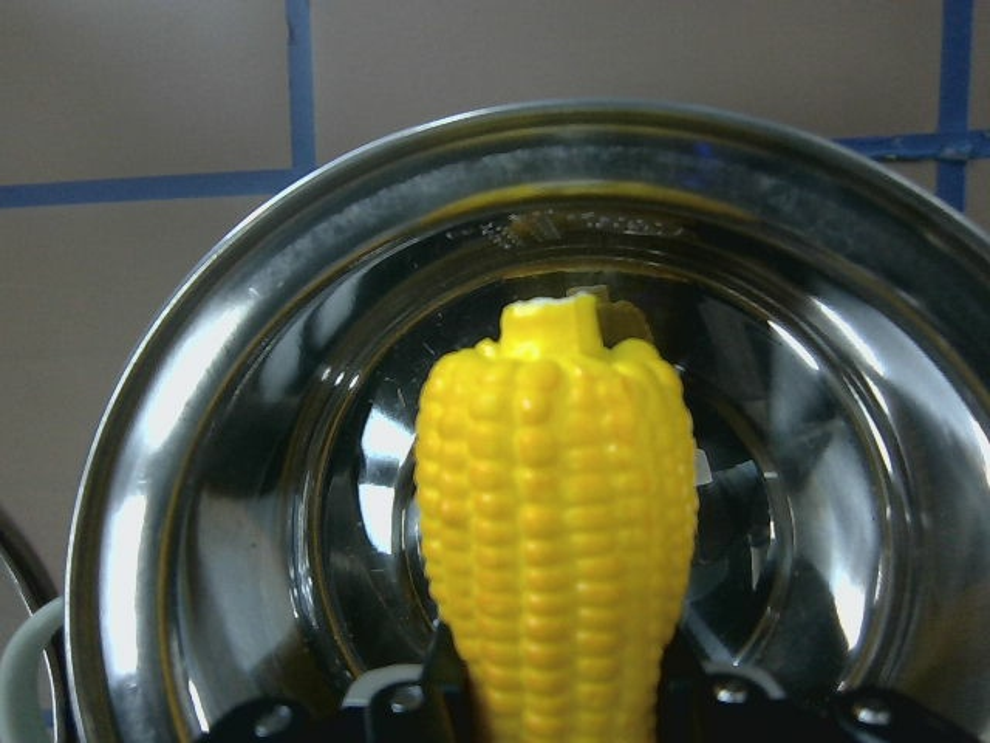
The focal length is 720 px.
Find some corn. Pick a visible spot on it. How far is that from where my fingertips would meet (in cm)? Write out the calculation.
Where the fingertips would meet: pixel (551, 632), depth: about 16.0 cm
Corn: pixel (554, 445), depth: about 12.2 cm
Forward = object depth - fingertip depth = 12.2 - 16.0 = -3.8 cm
Right of the fingertips: about -0.2 cm
Down from the fingertips: about -4.6 cm
Straight-line distance = sqrt(forward^2 + right^2 + down^2) = sqrt((-3.8)^2 + (-0.2)^2 + (-4.6)^2) = 6.0 cm
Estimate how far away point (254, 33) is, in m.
0.288
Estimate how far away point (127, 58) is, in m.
0.297
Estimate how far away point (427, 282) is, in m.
0.211
